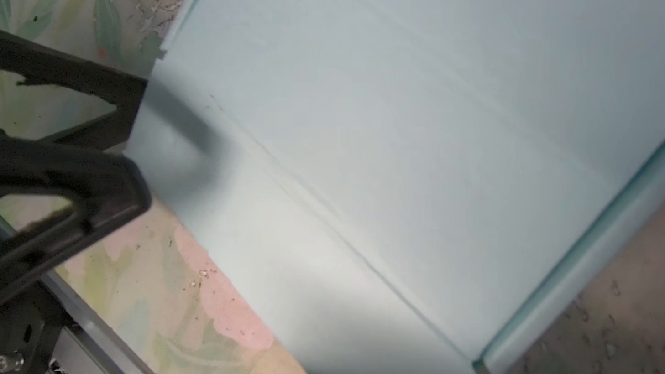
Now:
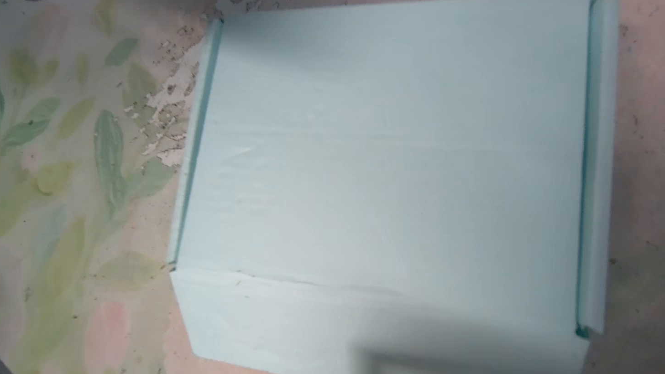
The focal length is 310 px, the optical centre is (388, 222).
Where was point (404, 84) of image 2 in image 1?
out of view
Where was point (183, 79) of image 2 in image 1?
out of view
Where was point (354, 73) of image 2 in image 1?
out of view
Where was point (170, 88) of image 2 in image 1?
out of view
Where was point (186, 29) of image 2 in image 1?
out of view
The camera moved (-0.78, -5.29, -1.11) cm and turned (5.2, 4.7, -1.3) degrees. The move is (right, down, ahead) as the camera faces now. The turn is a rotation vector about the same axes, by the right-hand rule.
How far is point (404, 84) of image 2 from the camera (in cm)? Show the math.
Same point in image 1: out of view, so can't triangulate
Depth ≈ 11.5 cm
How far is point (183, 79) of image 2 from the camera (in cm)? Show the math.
Same point in image 1: out of view, so can't triangulate
Depth ≈ 18.9 cm
